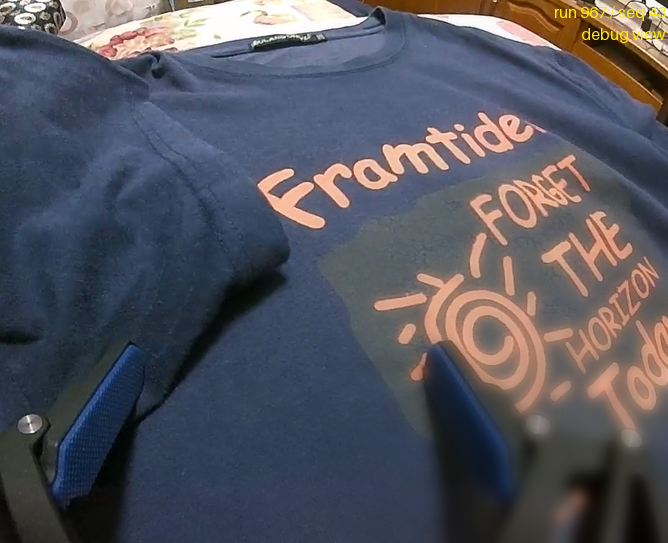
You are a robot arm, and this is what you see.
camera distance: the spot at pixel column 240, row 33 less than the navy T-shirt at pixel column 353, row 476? No.
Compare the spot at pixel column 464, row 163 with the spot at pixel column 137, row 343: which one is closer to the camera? The spot at pixel column 137, row 343.
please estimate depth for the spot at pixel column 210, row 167 5.5 inches.
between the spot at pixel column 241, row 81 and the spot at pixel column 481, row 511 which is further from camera The spot at pixel column 241, row 81.
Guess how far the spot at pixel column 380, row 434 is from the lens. 4.3 inches.
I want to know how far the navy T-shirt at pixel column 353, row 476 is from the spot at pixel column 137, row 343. 3.1 inches.
